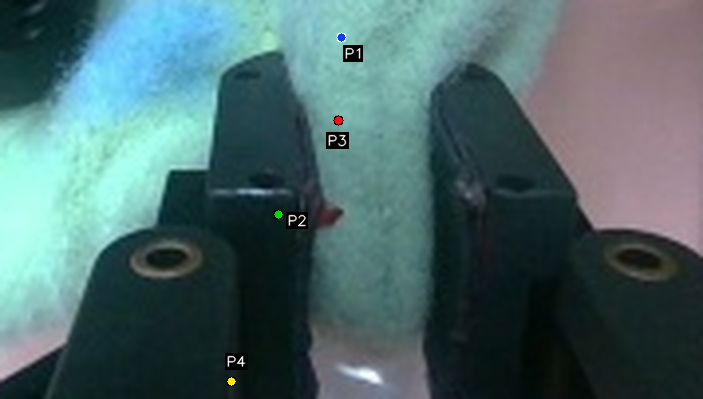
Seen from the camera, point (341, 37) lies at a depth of 9.3 centimeters.
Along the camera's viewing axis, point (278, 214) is 7.6 centimeters out.
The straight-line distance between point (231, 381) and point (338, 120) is 3.9 centimeters.
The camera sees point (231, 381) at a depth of 6.2 centimeters.
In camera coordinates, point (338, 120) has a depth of 9.3 centimeters.
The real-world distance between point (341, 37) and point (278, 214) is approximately 2.6 centimeters.
